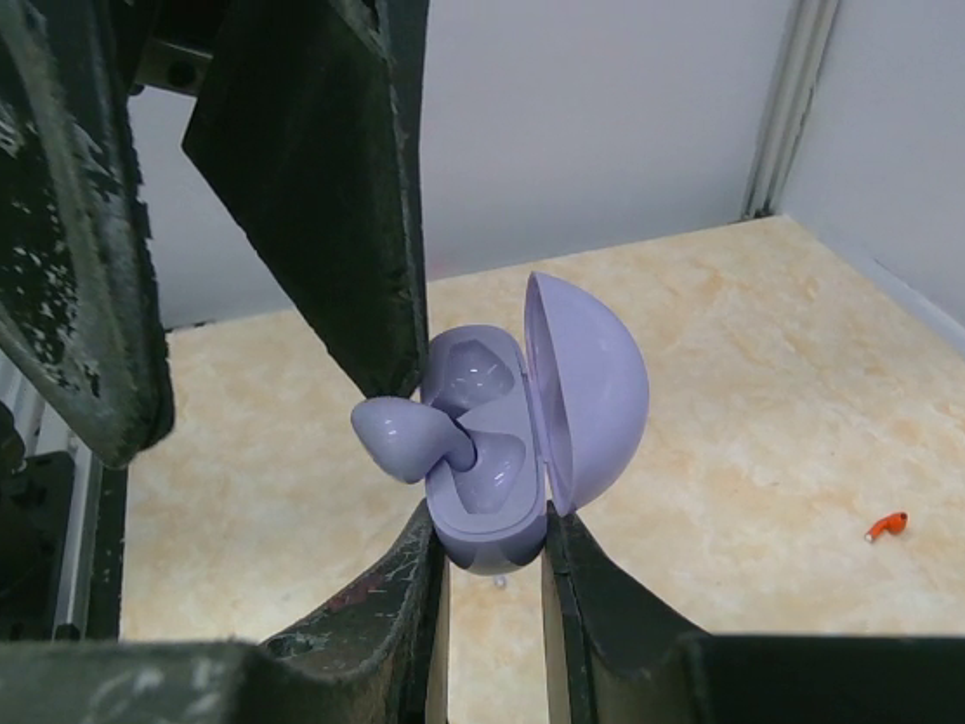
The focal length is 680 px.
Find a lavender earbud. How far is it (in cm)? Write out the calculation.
Position in the image: (408, 434)
Edge pixels: (361, 440), (471, 440)
Size in the image = 471 - 361 = 110 px
Real size ≈ 1.9 cm
Distance = focal length * real size / size in the image = 680 * 1.9 / 110 = 11.7 cm
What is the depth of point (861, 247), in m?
0.727
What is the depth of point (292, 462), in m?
0.515
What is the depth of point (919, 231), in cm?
65.7
